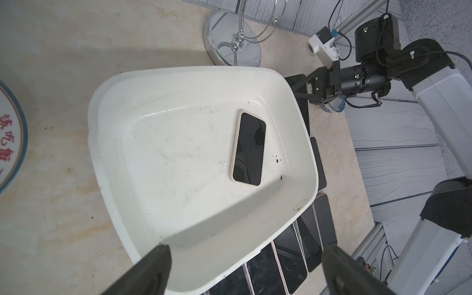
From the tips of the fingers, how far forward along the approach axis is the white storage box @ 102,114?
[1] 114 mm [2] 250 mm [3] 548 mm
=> [1]
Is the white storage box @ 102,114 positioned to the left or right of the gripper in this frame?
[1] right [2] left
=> [2]
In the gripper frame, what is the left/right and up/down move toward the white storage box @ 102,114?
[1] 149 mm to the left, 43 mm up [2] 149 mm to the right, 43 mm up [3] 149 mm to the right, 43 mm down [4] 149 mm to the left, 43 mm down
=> [1]
